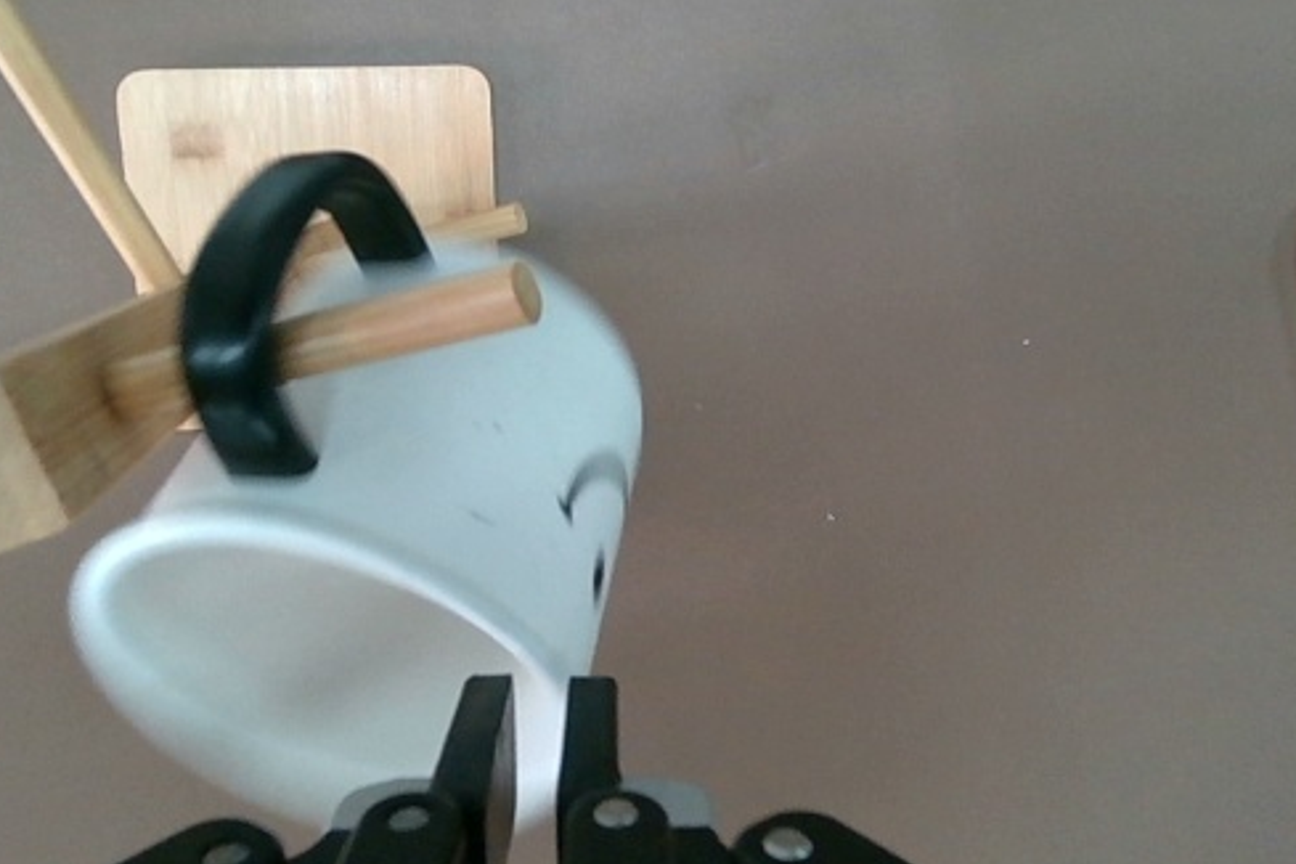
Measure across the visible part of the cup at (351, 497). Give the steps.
Actual size ≈ 7.9 cm
Edge pixels: (198, 440), (605, 593)
Size in the image = sqrt((605 - 198)^2 + (593 - 440)^2) = 435 px
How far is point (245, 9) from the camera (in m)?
0.446
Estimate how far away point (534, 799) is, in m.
0.175
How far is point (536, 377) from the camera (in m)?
0.224
